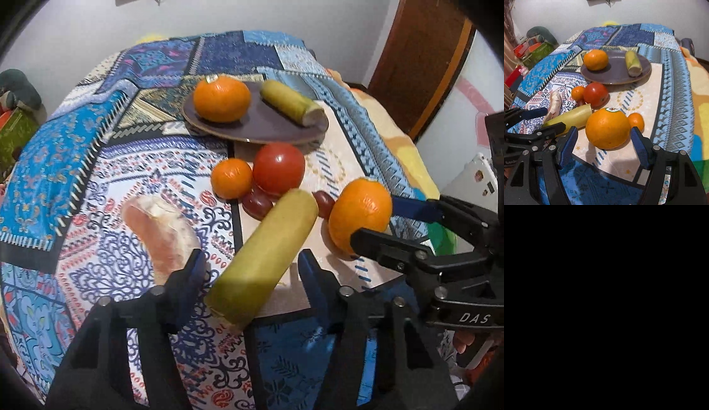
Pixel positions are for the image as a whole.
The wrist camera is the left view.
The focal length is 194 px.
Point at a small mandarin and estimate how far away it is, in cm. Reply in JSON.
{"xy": [231, 177], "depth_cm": 15.6}
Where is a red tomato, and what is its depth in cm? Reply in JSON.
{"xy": [278, 168], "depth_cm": 15.6}
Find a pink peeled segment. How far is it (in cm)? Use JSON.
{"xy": [160, 225], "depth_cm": 13.3}
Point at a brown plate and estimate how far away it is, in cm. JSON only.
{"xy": [271, 126], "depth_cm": 23.0}
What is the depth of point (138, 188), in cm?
16.7
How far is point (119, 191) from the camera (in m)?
0.164
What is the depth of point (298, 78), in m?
0.341
